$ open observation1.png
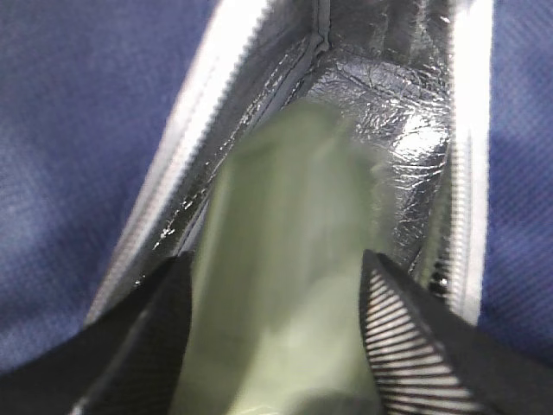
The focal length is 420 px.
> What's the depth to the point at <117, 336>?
7.7 cm.
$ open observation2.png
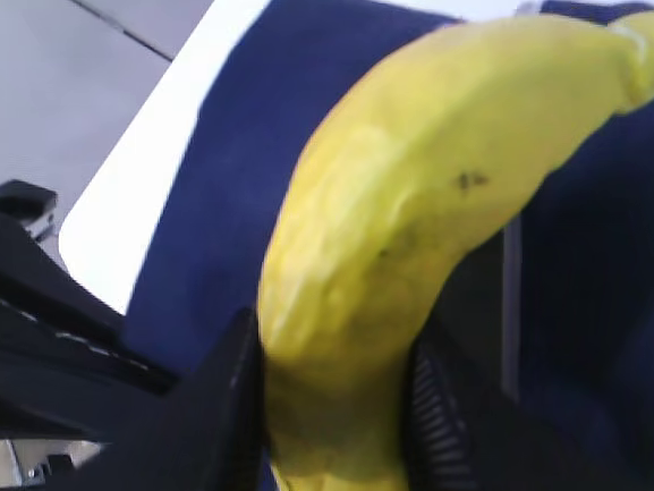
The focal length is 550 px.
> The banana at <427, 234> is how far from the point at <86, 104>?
101.5 cm.
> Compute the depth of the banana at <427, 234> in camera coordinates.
8.1 cm.
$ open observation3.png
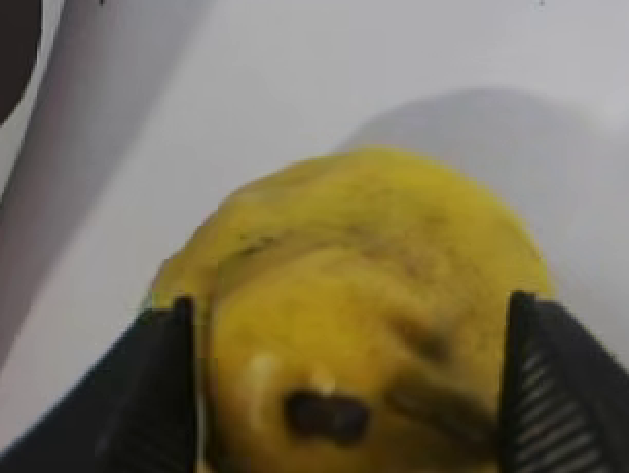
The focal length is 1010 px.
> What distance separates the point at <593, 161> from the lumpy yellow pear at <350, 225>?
8.3 cm.
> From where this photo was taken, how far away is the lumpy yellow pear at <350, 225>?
13.3 cm.
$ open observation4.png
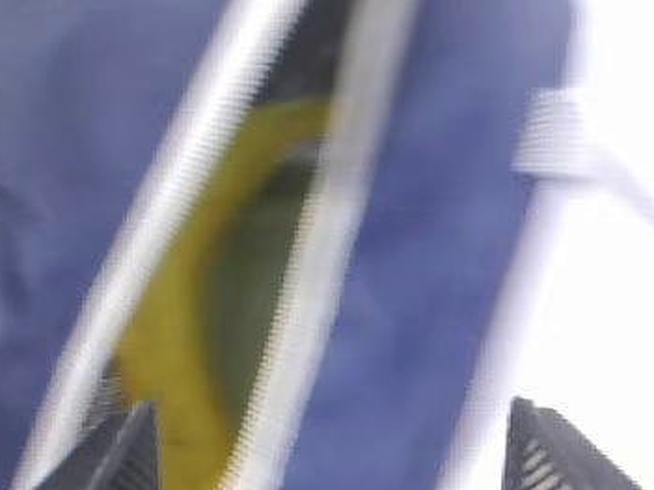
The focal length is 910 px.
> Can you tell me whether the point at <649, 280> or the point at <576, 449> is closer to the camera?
The point at <576, 449>.
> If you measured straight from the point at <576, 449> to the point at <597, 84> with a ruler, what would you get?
27.1 cm.
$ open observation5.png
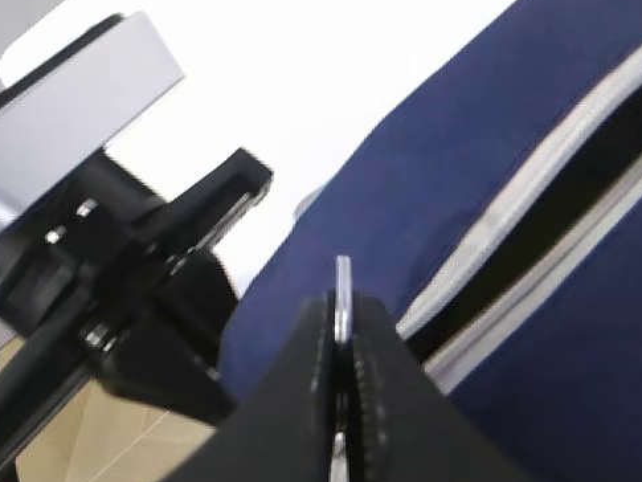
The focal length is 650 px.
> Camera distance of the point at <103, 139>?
17.7 cm.
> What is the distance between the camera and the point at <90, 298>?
21.1 cm.
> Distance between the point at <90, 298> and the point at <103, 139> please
5.9 cm.
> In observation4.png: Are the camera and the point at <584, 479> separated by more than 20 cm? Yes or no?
No.
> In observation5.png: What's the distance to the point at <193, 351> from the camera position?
22.4 cm.
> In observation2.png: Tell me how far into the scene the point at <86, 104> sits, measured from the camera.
96.8 cm.
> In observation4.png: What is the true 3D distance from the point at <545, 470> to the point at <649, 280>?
24.6 cm.
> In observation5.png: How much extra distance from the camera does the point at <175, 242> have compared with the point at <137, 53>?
5.2 cm.
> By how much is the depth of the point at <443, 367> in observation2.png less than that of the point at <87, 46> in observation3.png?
15.1 cm.
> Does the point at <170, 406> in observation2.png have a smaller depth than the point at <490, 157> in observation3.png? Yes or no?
Yes.
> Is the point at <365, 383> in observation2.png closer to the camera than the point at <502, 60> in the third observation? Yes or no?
Yes.
